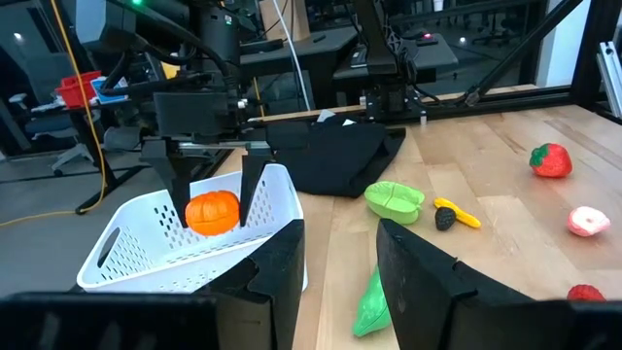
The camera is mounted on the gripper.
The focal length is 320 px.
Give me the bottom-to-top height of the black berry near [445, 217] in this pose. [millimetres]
17 mm
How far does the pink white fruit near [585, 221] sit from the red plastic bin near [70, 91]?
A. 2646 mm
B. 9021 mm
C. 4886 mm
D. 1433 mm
A
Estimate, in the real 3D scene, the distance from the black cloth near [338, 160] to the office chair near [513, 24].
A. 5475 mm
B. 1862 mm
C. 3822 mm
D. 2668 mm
C
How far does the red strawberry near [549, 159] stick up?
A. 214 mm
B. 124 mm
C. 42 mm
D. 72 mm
C
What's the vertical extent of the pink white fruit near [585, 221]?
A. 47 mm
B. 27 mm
B
